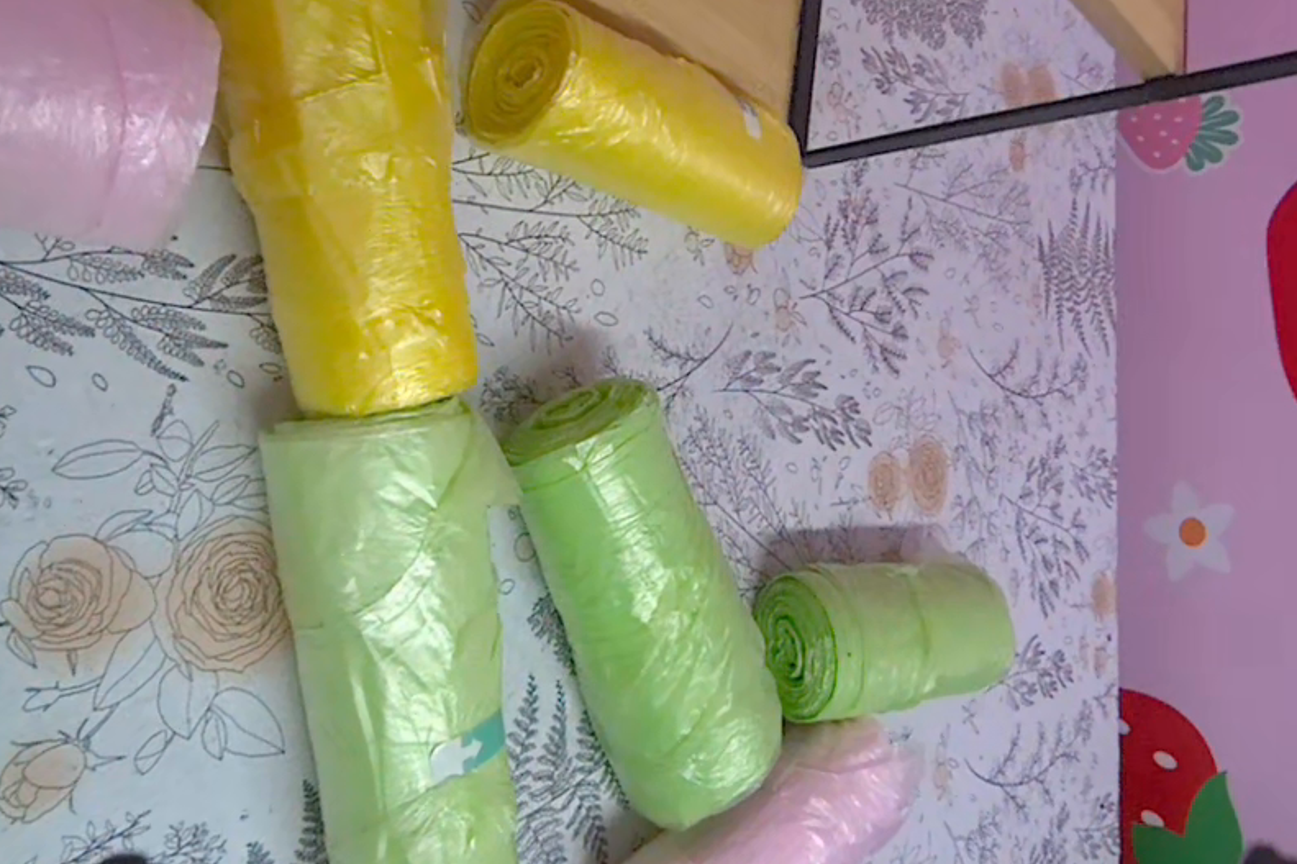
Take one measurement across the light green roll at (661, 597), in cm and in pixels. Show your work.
Real size ≈ 5.5 cm
Edge pixels: (565, 633), (728, 572)
Size in the image = √((728 − 565)² + (633 − 572)²) = 174 px
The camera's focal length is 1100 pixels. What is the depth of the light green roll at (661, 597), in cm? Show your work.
Depth = focal length × real size ÷ size in the image = 1100 × 5.5 ÷ 174 = 34.8 cm
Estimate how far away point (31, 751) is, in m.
0.26
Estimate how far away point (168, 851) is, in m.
0.28
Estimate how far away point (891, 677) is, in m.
0.43
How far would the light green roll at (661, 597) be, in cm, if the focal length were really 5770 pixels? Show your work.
Depth = focal length × real size ÷ size in the image = 5770 × 5.5 ÷ 174 = 182.4 cm
